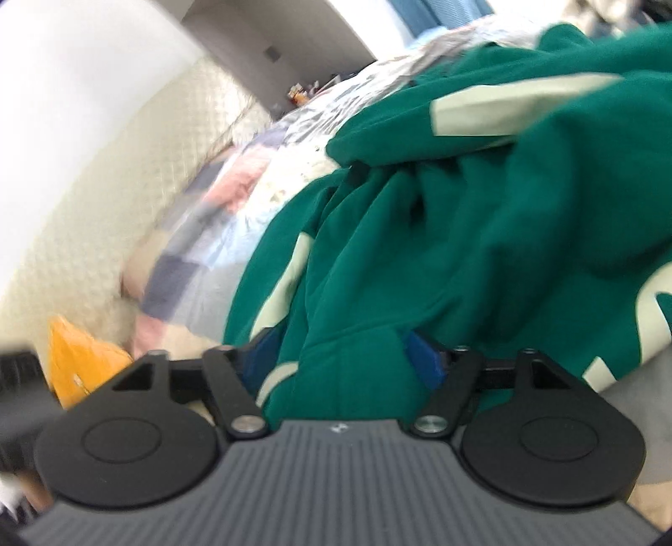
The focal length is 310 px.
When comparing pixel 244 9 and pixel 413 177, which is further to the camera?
pixel 244 9

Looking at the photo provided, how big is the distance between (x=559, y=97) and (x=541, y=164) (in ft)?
0.20

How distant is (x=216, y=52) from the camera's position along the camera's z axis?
121.4 centimetres

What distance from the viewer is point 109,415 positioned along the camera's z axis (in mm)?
48

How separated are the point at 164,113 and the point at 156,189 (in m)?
0.36

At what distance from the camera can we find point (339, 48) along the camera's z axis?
1368 mm

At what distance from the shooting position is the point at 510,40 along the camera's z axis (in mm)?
484

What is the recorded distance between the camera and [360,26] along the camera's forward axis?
1308 mm

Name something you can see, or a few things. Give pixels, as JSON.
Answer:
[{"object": "green garment", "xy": [482, 261]}]

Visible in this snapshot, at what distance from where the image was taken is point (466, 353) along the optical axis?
9.2 centimetres

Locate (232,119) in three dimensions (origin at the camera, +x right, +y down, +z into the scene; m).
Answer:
(-0.501, -0.664, 1.261)

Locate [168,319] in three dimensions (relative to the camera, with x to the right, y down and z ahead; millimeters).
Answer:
(-408, 132, 644)

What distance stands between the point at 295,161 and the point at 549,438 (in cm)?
84.4

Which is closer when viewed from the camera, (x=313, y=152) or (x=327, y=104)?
(x=313, y=152)

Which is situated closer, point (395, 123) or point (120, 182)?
point (395, 123)

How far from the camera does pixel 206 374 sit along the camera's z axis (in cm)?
7.6

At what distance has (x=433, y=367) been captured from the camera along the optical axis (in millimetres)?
96

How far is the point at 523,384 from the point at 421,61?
0.90 m
